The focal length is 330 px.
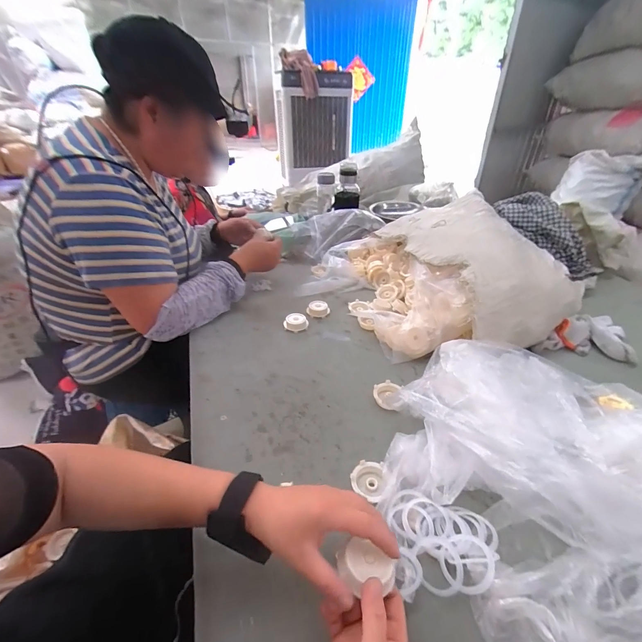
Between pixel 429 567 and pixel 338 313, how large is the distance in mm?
538

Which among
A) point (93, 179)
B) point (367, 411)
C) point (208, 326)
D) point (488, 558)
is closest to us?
point (488, 558)

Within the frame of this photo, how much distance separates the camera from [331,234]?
1.050m

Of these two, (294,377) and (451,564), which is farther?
(294,377)

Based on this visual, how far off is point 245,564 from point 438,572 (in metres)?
0.211

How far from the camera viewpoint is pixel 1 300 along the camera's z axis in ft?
4.570

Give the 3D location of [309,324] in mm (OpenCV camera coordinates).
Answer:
(-26, 10, 752)

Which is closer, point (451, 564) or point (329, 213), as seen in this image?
point (451, 564)

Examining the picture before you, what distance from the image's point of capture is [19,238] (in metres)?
0.665

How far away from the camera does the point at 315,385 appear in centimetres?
58.7

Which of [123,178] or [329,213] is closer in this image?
[123,178]

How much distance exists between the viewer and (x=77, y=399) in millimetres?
839

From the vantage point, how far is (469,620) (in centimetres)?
30.2

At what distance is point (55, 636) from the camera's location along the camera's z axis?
14.57 inches

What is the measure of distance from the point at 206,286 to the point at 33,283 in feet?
1.112

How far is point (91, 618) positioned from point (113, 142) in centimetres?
78.6

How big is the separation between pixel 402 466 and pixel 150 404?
0.774 m

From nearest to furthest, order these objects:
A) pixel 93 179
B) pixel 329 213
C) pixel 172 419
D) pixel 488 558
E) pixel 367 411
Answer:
1. pixel 488 558
2. pixel 367 411
3. pixel 93 179
4. pixel 172 419
5. pixel 329 213

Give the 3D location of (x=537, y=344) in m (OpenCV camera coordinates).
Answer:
(0.440, 0.049, 0.656)

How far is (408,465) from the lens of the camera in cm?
41.5

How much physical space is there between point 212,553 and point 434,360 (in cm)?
40.8

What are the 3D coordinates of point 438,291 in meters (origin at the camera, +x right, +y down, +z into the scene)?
(0.244, -0.061, 0.674)

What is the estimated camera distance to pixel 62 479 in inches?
11.72
